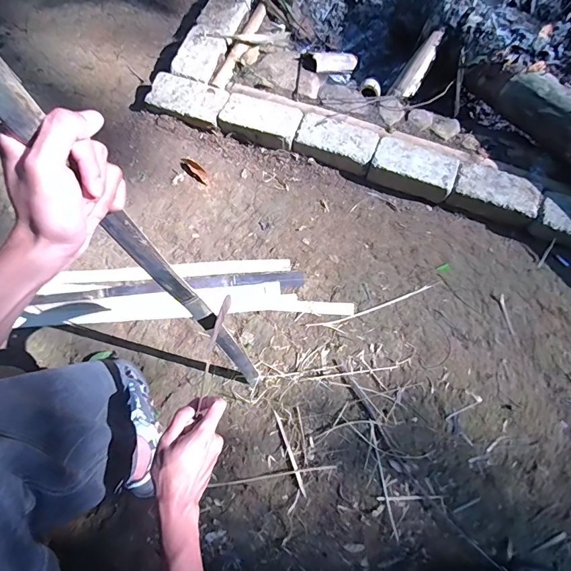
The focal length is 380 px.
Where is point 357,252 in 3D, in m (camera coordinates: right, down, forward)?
(0.179, -0.083, 0.952)

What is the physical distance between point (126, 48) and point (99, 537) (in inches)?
50.85

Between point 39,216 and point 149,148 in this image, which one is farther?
point 149,148

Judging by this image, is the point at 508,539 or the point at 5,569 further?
the point at 508,539

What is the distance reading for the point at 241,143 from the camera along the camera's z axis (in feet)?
3.40

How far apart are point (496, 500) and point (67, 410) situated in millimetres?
780

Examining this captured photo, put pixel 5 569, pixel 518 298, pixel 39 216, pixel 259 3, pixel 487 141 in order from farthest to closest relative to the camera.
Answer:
pixel 259 3 → pixel 487 141 → pixel 518 298 → pixel 5 569 → pixel 39 216

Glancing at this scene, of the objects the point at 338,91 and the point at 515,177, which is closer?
the point at 515,177

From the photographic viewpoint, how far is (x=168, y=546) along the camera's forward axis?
0.41 metres

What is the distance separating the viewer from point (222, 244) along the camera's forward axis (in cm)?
95.4

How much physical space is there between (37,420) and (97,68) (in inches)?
44.23

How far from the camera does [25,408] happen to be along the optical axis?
15.32 inches

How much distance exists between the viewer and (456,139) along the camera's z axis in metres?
1.01

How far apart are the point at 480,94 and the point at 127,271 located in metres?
1.03

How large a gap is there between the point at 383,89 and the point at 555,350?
856mm

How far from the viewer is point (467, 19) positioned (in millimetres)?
1024

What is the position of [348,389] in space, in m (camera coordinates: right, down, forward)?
(0.134, 0.222, 0.815)

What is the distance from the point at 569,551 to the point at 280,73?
1.28 meters

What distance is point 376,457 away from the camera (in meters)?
0.76

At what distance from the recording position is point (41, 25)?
1.23m

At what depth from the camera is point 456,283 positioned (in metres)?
0.92

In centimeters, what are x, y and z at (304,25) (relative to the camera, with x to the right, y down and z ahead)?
(5.9, -80.5, 117.9)

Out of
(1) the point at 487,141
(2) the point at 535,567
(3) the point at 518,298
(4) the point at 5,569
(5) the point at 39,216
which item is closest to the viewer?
(5) the point at 39,216
